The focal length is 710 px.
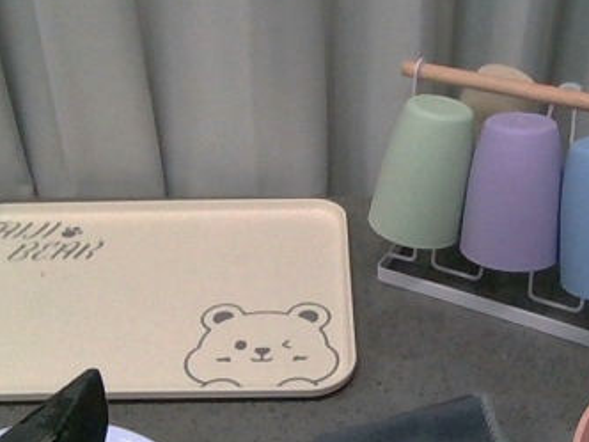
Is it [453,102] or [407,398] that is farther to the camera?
[453,102]

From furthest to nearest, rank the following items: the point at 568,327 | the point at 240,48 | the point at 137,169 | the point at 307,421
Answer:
the point at 137,169 > the point at 240,48 > the point at 568,327 > the point at 307,421

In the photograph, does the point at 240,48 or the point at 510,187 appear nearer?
the point at 510,187

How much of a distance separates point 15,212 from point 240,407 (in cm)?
39.0

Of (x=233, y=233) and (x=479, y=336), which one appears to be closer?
(x=479, y=336)

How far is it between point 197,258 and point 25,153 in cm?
25.1

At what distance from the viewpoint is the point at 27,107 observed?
2.458 ft

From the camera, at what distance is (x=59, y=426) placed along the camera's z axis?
8.6 centimetres

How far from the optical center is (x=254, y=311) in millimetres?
597

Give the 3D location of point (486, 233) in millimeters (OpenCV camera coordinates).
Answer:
(148, 10, 538)

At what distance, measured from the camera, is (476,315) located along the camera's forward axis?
584 mm

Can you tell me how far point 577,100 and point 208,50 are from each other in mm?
347

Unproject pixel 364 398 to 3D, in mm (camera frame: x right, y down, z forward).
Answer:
(51, 128, 506)

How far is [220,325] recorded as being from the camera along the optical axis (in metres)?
0.582

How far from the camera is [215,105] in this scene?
720mm

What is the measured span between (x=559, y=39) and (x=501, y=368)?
1.218 feet

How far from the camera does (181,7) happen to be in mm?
673

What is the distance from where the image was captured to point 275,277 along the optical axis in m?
0.640

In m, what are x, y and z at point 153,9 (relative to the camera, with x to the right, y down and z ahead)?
(-0.135, -0.203, 0.686)

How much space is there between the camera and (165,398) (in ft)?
1.685

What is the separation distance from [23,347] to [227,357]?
0.542 ft

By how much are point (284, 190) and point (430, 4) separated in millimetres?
245

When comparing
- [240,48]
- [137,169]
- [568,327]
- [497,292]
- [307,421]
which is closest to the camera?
[307,421]
